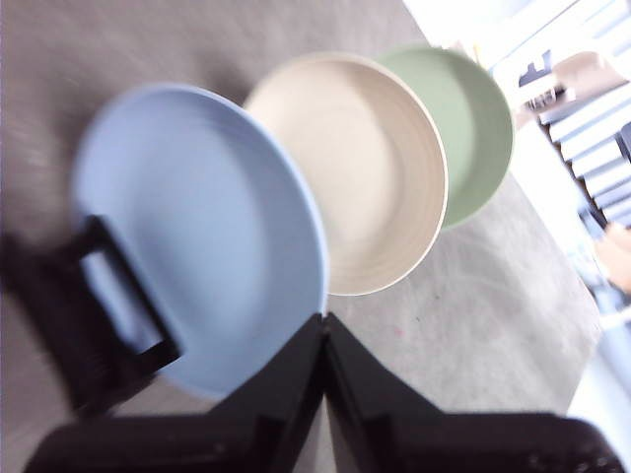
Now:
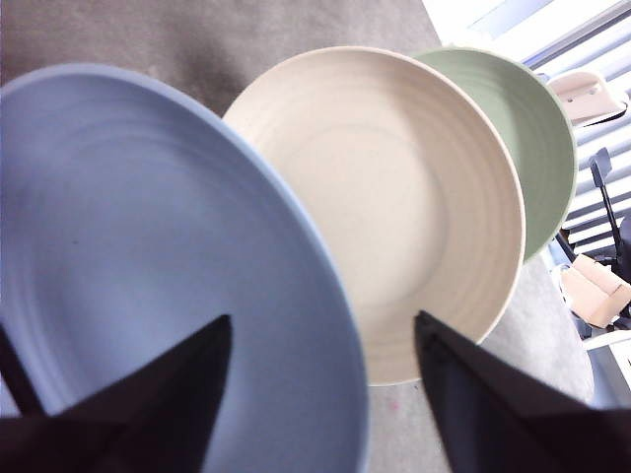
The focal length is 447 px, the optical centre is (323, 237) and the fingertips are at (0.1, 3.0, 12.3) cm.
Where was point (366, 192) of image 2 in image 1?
[346, 155]
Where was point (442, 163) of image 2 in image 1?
[394, 127]
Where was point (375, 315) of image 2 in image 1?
[364, 246]
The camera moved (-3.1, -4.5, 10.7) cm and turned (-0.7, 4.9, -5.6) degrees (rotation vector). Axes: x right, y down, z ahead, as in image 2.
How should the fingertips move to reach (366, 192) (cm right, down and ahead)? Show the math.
Same point in image 1: (346, 155)
Lens distortion: small
With the camera's turn undone = (346, 155) rotated by (0.7, -4.9, 5.6) degrees = (316, 150)
Parallax in x = 316 − 366 = -50 px
Pixels from centre = 316 − 323 = -7 px
Depth = (focal length × move right − pixels from centre × move ahead) ÷ parallax = (447 × (-3.1) − (-7) × 10.7) ÷ (-50) = (-1385.7 − (-74.9)) ÷ (-50) = -1310.8 ÷ (-50) = 26.2 cm
Right of the camera = (x − centre x) × depth ÷ focal length = (366 − 323) × 26.2 ÷ 447 = 2.5 cm
Down from the camera = (y − centre y) × depth ÷ focal length = (192 − 237) × 26.2 ÷ 447 = -2.6 cm
From the fingertips = (right, down, depth) − fingertips = (2.5, -2.6, 26.2) − (0.1, 3.0, 12.3) = (2.4, -5.6, 13.9) cm
If I closed now, would that point be between the fingertips? no
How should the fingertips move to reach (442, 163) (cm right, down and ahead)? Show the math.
Same point in image 1: (394, 127)
Lens distortion: small
With the camera's turn undone = (394, 127) rotated by (0.7, -4.9, 5.6) degrees = (366, 128)
Parallax in x = 366 − 442 = -76 px
Pixels from centre = 366 − 323 = 43 px
Depth = (focal length × move right − pixels from centre × move ahead) ÷ parallax = (447 × (-3.1) − 43 × 10.7) ÷ (-76) = (-1385.7 − 460.1) ÷ (-76) = -1845.8 ÷ (-76) = 24.3 cm
Right of the camera = (x − centre x) × depth ÷ focal length = (442 − 323) × 24.3 ÷ 447 = 6.5 cm
Down from the camera = (y − centre y) × depth ÷ focal length = (163 − 237) × 24.3 ÷ 447 = -4.0 cm
From the fingertips = (right, down, depth) − fingertips = (6.5, -4.0, 24.3) − (0.1, 3.0, 12.3) = (6.4, -7.0, 12.0) cm
If I closed now, would that point be between the fingertips? no
